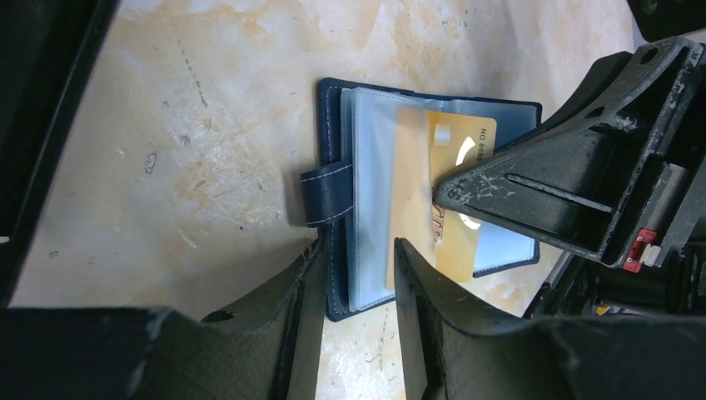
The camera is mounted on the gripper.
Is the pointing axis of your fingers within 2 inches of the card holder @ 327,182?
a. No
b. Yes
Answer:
b
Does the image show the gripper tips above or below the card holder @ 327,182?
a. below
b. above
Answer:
a
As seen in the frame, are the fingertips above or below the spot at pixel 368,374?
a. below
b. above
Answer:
b
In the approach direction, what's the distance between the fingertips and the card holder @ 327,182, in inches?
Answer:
0.6 inches.
